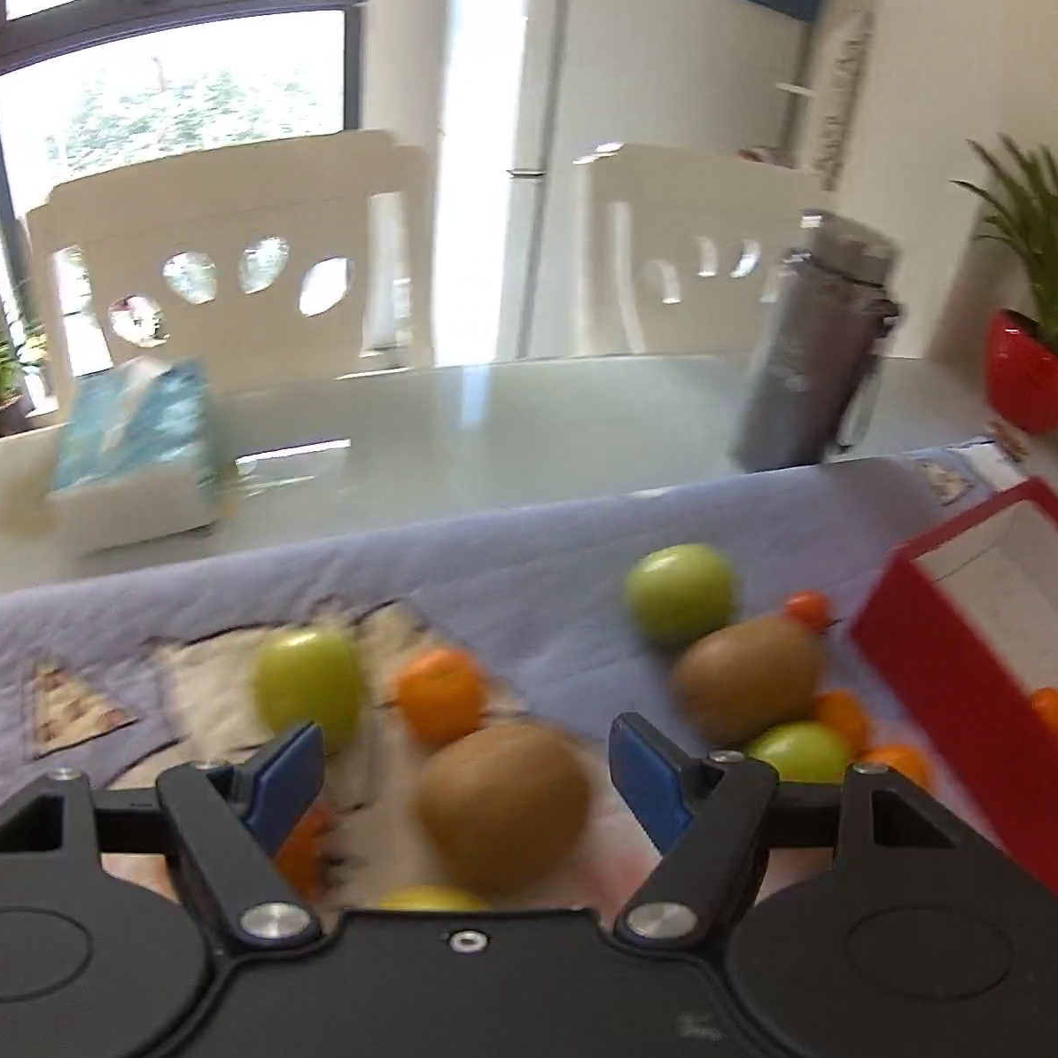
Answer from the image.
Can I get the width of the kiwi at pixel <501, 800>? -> From the image, the width of the kiwi at pixel <501, 800> is estimated at 6 centimeters.
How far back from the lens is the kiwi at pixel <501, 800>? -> Measured from the camera, the kiwi at pixel <501, 800> is 21 centimeters away.
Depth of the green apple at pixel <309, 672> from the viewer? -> The distance from the camera to the green apple at pixel <309, 672> is 24 centimeters.
